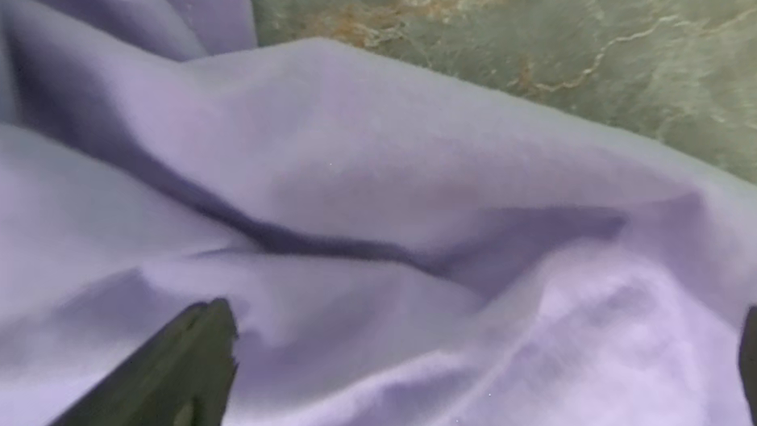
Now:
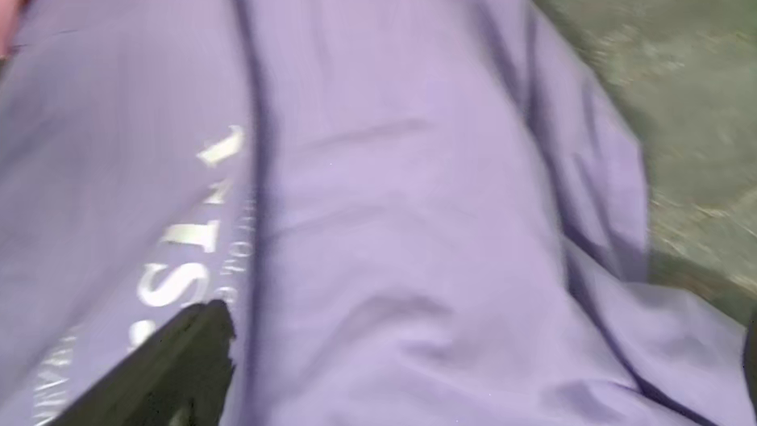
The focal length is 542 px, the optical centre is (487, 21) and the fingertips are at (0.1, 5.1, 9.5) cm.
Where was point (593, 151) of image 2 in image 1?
out of view
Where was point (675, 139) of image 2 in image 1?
out of view
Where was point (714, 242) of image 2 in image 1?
out of view
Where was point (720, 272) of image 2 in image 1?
out of view
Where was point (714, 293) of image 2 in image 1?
[384, 38]
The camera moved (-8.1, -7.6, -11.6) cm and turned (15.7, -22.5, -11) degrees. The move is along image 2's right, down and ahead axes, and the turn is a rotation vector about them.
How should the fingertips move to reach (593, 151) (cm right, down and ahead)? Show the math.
In image 1: out of view, so can't triangulate
Depth ≈ 27.7 cm
Right of the camera ≈ 5.4 cm
Down from the camera ≈ 6.2 cm
From the fingertips = (right, down, depth) − fingertips = (5.4, 6.2, 27.7) − (0.1, 5.1, 9.5) = (5.3, 1.1, 18.2) cm
Between the fingers? no
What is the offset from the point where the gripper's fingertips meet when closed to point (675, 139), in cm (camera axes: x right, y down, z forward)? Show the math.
In image 1: out of view, so can't triangulate
Depth ≈ 27.1 cm
Right of the camera ≈ 9.4 cm
Down from the camera ≈ 5.5 cm
From the fingertips = (right, down, depth) − fingertips = (9.4, 5.5, 27.1) − (0.1, 5.1, 9.5) = (9.3, 0.4, 17.6) cm
Between the fingers? no
